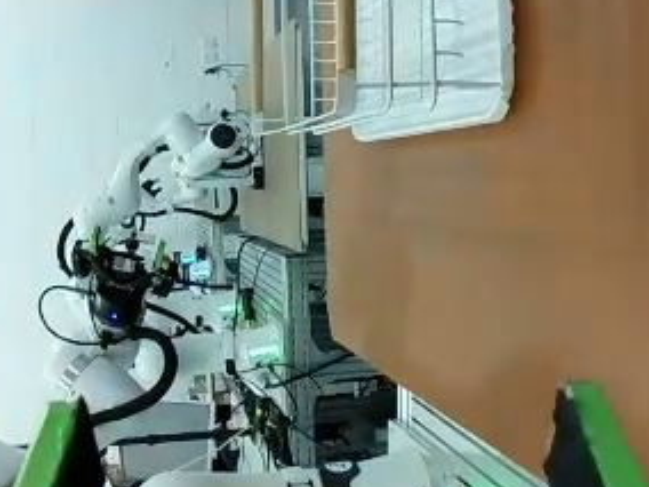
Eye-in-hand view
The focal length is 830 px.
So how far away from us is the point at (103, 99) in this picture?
5586 millimeters

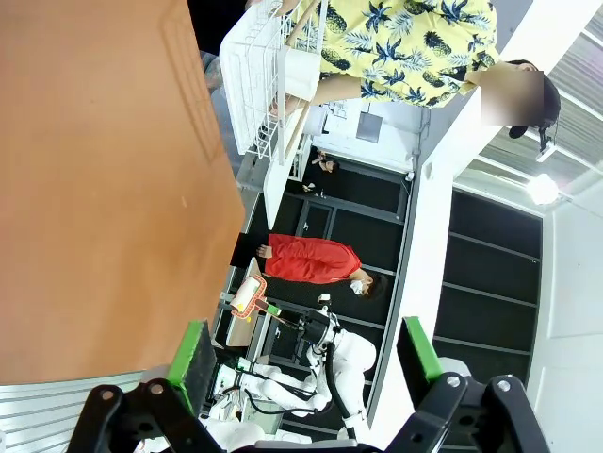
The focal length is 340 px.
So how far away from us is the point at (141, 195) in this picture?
514 millimeters

